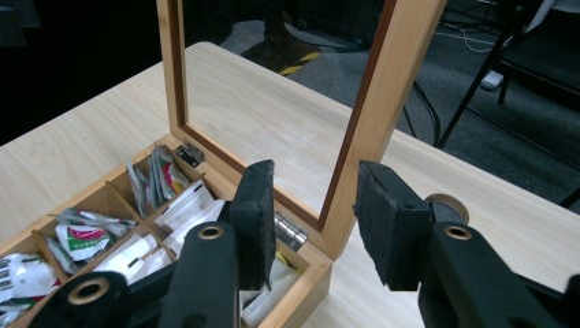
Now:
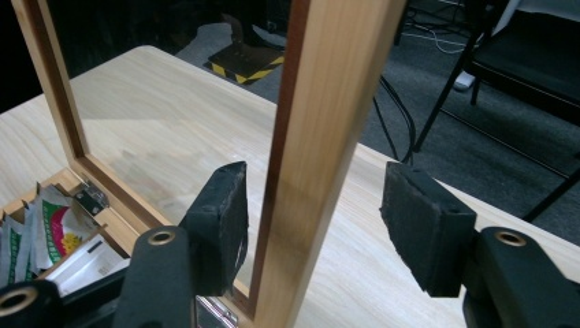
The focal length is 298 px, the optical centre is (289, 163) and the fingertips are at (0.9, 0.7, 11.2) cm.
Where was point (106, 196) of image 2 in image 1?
[203, 153]
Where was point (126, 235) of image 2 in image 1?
[220, 180]
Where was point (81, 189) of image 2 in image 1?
[181, 149]
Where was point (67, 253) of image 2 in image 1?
[178, 192]
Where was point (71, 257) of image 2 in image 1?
[182, 194]
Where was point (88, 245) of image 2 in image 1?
[193, 186]
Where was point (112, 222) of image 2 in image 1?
[208, 172]
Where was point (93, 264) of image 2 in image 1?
[196, 201]
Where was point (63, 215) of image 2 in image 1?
[169, 167]
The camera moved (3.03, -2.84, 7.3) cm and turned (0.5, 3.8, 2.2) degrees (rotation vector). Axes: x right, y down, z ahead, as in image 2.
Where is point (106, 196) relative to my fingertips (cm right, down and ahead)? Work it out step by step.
In image 1: (203, 153)
Lens distortion: small
Without the rotation = (203, 153) rotated by (-0.5, -3.8, -2.2) degrees = (181, 159)
Parallax in x = 181 - 106 = 75 px
Pixels from centre = 181 - 289 = -108 px
Depth = (focal length × move right - pixels from centre × move ahead) / parallax = (298 × 3.03 - (-108) × 7.3) / 75 = (902.94 - (-788.4)) / 75 = 1691.34 / 75 = 22.6 cm
Right of the camera ≈ -14.1 cm
Down from the camera ≈ 2.5 cm
Offset = (right, down, depth) - fingertips = (-14.1, 2.5, 22.6) - (0.9, 0.7, 11.2) = (-15.0, 1.8, 11.4) cm
Between the fingers? no
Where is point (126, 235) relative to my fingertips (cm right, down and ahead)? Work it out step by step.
In image 1: (220, 180)
Lens distortion: small
Without the rotation = (220, 180) rotated by (-0.5, -3.8, -2.2) degrees = (200, 186)
Parallax in x = 200 - 126 = 74 px
Pixels from centre = 200 - 289 = -89 px
Depth = (focal length × move right - pixels from centre × move ahead) / parallax = (298 × 3.03 - (-89) × 7.3) / 74 = (902.94 - (-649.7)) / 74 = 1552.64 / 74 = 21.0 cm
Right of the camera = (x - centre x) × depth / focal length = (126 - 289) × 21.0 / 298 = -11.5 cm
Down from the camera = (y - centre y) × depth / focal length = (235 - 163) × 21.0 / 298 = 5.1 cm
Offset = (right, down, depth) - fingertips = (-11.5, 5.1, 21.0) - (0.9, 0.7, 11.2) = (-12.4, 4.4, 9.8) cm
Between the fingers? no
